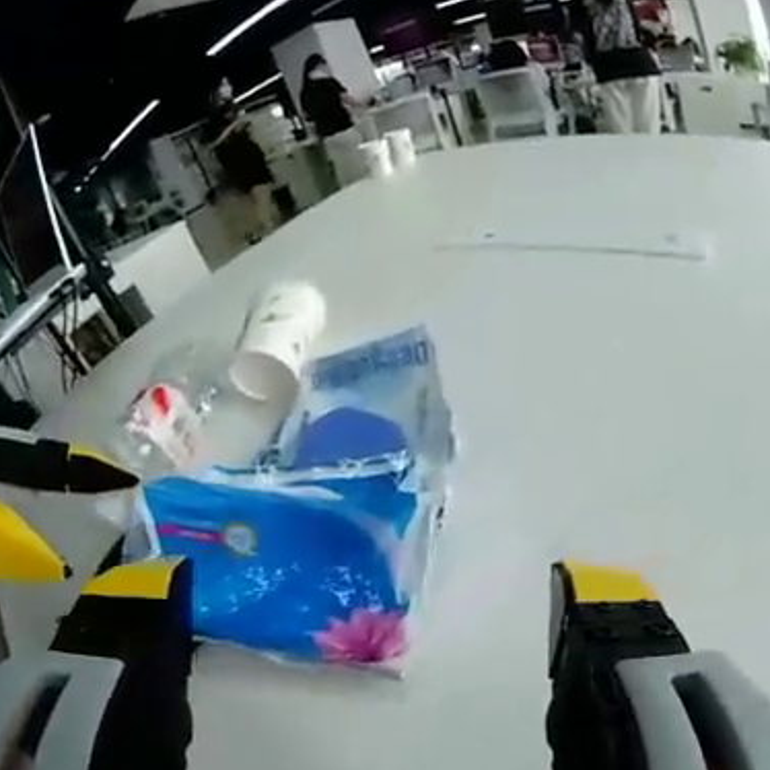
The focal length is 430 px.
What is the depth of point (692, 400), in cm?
19.0
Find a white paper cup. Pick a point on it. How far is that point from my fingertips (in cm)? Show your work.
Where the fingertips would meet: pixel (400, 553), depth ≈ 12.8 cm
White paper cup: pixel (287, 318), depth ≈ 32.4 cm
Ahead = object depth − fingertip depth = 32.4 − 12.8 = 19.6 cm
Right of the fingertips ≈ -7.0 cm
Down from the fingertips ≈ -10.0 cm
Straight-line distance = √(ahead² + right² + down²) = √(19.6² + (-7.0)² + (-10.0)²) = 23.1 cm
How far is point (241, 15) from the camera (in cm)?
348.9
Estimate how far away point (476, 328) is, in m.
0.318
